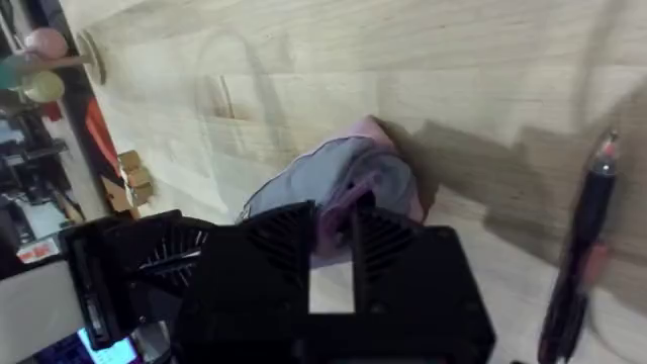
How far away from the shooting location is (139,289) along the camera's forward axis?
307 mm

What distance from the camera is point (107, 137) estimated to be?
1.17 metres

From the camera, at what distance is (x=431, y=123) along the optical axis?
0.22 m

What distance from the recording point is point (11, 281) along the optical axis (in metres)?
0.26

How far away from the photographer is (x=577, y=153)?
173 millimetres

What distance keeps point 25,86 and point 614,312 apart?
2.806ft

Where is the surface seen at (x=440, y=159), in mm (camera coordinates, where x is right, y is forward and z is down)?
(69, 229, -11)

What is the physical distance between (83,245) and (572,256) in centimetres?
33.5

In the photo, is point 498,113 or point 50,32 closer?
point 498,113

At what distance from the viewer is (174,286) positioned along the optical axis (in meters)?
0.31

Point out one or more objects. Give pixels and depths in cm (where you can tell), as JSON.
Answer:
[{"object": "pen", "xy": [581, 264], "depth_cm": 18.5}, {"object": "bag", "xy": [344, 182]}]

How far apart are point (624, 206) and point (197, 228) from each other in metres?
0.29

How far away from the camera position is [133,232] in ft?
1.00

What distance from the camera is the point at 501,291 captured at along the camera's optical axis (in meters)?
0.23

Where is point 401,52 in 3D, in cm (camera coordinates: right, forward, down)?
(4.4, 22.0, -7.4)

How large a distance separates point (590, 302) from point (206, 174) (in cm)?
44.7

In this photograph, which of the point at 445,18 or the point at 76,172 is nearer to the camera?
the point at 445,18

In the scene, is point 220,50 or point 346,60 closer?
point 346,60
